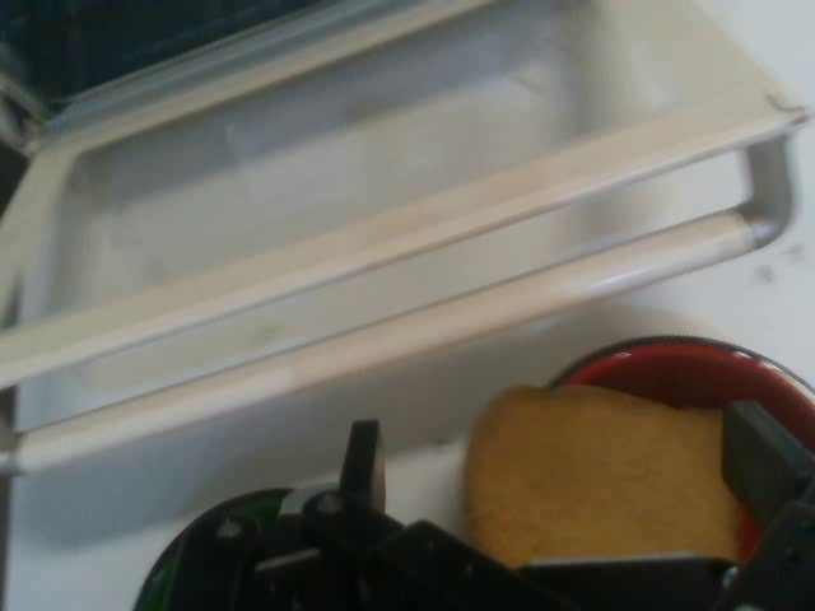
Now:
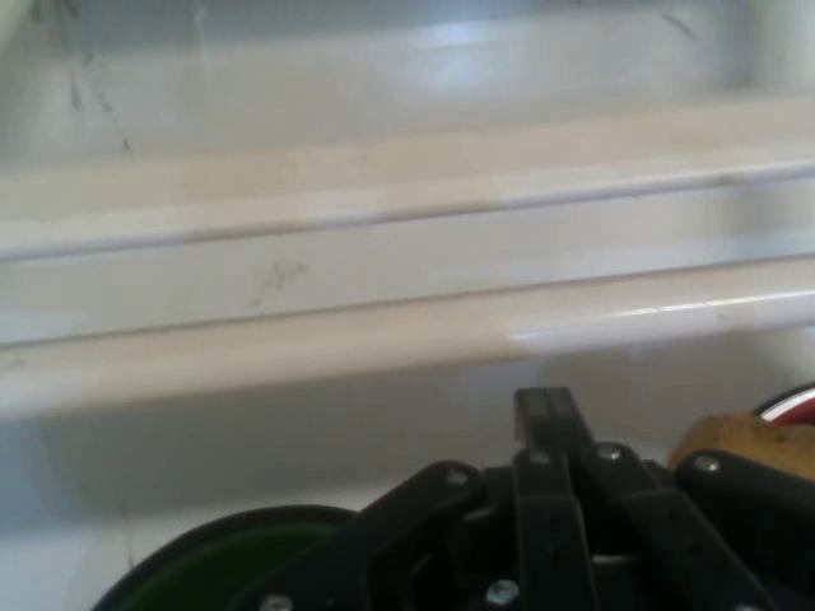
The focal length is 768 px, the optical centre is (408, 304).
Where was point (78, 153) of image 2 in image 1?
[122, 275]
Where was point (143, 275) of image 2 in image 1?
[172, 351]
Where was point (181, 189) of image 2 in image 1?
[123, 318]
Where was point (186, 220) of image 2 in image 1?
[124, 337]
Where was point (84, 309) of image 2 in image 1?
[138, 381]
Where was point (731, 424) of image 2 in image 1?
[505, 395]
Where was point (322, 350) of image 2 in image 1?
[226, 393]
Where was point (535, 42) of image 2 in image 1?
[422, 126]
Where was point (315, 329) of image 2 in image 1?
[222, 380]
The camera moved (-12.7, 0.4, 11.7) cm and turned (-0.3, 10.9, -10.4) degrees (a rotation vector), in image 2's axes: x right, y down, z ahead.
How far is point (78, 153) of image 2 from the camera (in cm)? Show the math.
Match in image 1: (122, 275)
Lens distortion: small
With the camera's turn undone = (122, 275) rotated by (0.3, -10.9, 10.4) degrees = (-47, 198)
Shift in x = -47 - 78 = -125 px
Pixels from centre = -47 - 408 = -455 px
Depth = (focal length × move right - pixels from centre × move ahead) / shift = (768 × (-12.7) - (-455) × 11.7) / (-125) = (-9753.6 - (-5323.5)) / (-125) = -4430.1 / (-125) = 35.4 cm
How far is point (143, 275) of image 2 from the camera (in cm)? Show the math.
Match in image 1: (172, 351)
Lens distortion: small
With the camera's turn undone = (172, 351) rotated by (0.3, -10.9, 10.4) degrees = (-4, 290)
Shift in x = -4 - 143 = -147 px
Pixels from centre = -4 - 408 = -412 px
Depth = (focal length × move right - pixels from centre × move ahead) / shift = (768 × (-12.7) - (-412) × 11.7) / (-147) = (-9753.6 - (-4820.4)) / (-147) = -4933.2 / (-147) = 33.6 cm
